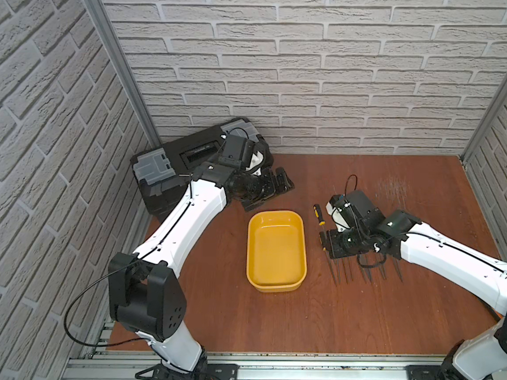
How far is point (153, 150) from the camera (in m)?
0.989
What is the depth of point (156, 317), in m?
0.454
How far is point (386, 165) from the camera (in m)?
1.205
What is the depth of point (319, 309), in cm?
87.0
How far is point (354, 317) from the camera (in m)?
0.858
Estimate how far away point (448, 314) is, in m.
0.866
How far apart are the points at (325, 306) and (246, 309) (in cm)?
21.6
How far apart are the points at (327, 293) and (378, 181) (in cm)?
45.8
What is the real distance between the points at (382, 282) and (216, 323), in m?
0.471
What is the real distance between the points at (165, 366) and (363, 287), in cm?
53.2
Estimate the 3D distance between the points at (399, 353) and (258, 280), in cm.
41.3
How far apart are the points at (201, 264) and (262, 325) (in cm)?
26.2
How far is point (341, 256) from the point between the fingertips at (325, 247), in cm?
10.5
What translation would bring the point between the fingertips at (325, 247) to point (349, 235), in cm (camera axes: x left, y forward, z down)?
-4.2, -12.6, -4.9
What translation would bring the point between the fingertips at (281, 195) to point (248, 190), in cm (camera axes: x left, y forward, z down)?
6.6, -13.8, -1.5
